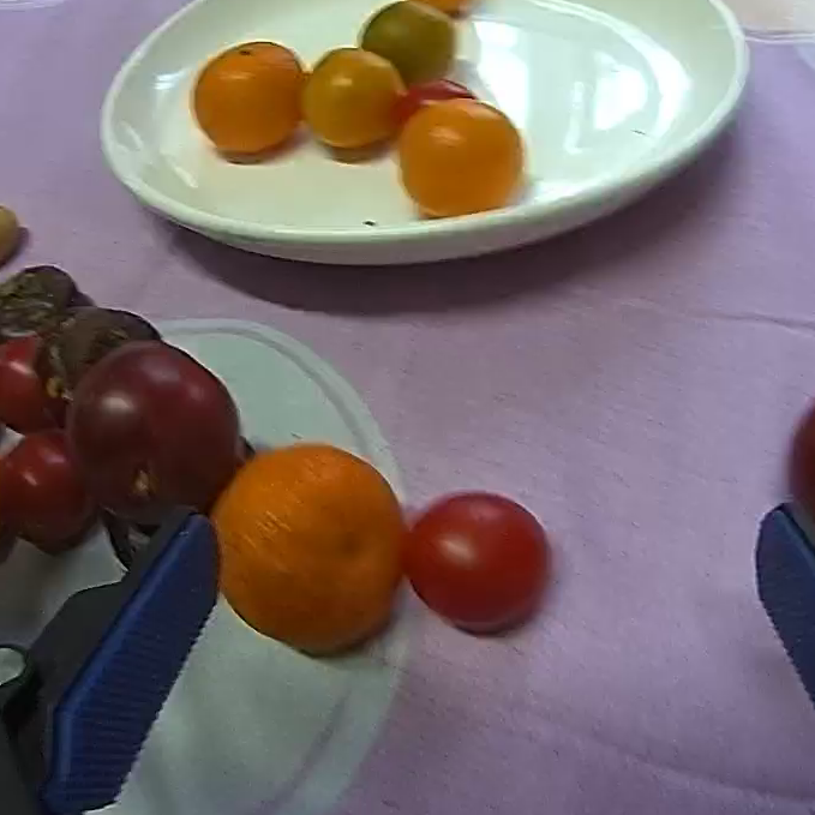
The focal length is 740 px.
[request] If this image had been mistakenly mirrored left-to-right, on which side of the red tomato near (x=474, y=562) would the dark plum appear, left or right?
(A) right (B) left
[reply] A
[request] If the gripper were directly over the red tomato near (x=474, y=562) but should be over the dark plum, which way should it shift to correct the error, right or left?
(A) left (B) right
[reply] A
